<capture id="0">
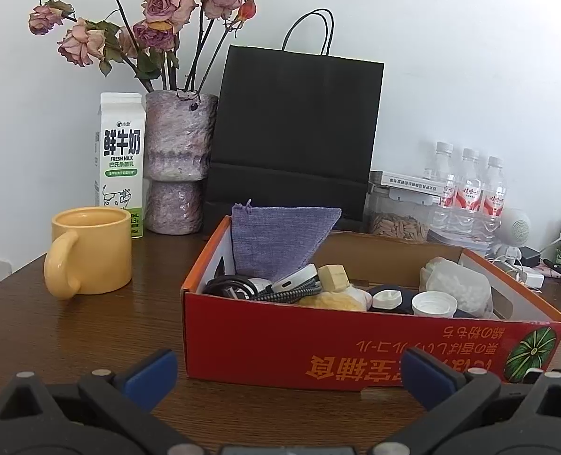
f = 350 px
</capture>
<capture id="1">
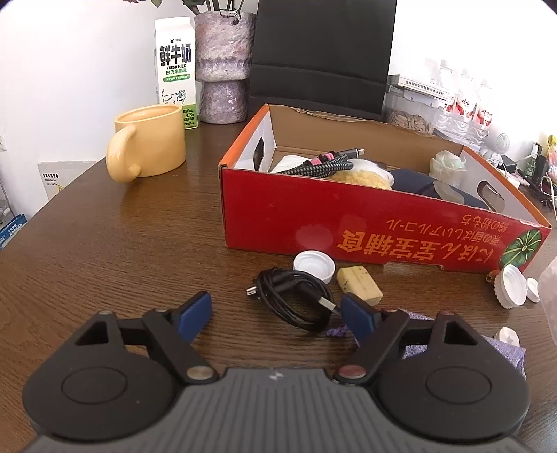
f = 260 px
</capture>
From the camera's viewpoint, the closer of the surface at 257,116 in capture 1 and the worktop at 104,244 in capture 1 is the worktop at 104,244 in capture 1.
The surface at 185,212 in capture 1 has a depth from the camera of 25 cm.
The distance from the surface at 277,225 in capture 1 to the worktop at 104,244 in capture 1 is 16 cm.
